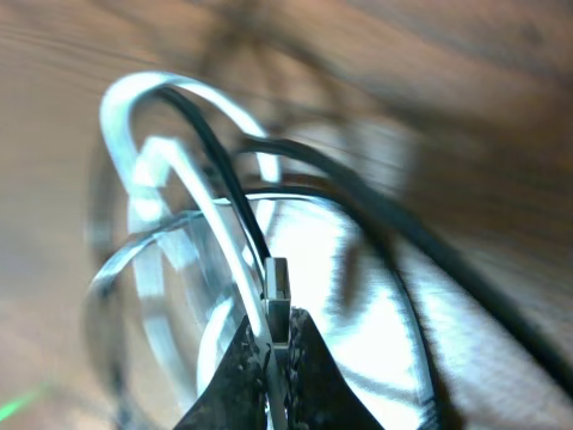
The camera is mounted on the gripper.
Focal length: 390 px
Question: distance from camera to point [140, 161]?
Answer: ~15.8 centimetres

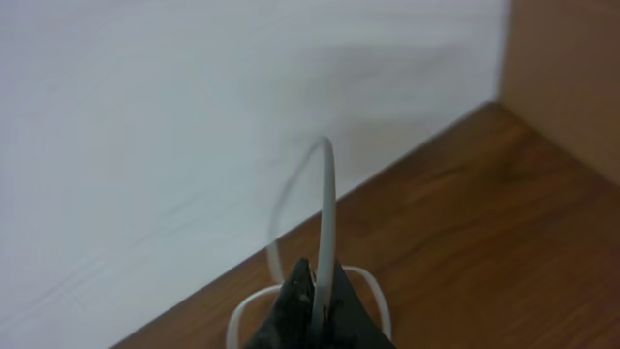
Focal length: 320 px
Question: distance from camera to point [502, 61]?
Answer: ~37.1 centimetres

